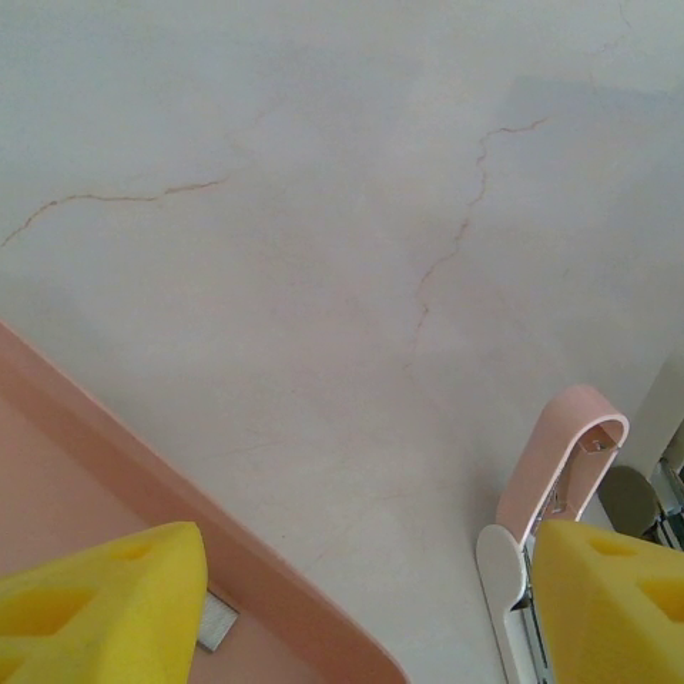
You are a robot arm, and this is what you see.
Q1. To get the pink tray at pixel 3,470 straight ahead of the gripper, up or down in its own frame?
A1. To aim directly at the pink tray at pixel 3,470, the end effector must shift, in its own frame, down.

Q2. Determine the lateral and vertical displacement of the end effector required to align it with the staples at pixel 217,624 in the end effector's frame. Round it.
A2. 4 cm left and 7 cm down in the tool frame.

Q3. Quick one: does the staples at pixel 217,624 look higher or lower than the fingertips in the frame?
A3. In the frame, the staples at pixel 217,624 appears lower than the fingertips.

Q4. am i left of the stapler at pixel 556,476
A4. Yep.

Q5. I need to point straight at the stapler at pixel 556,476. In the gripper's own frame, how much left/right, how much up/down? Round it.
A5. The alignment correction needed for the stapler at pixel 556,476 in the gripper's own frame is 6 cm right and 4 cm down.

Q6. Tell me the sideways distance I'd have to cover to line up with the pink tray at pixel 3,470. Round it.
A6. 11 cm left, more or less.

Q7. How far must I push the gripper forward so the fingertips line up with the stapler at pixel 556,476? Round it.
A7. Around 7 cm forward.

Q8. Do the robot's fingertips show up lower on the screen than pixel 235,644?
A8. Nope.

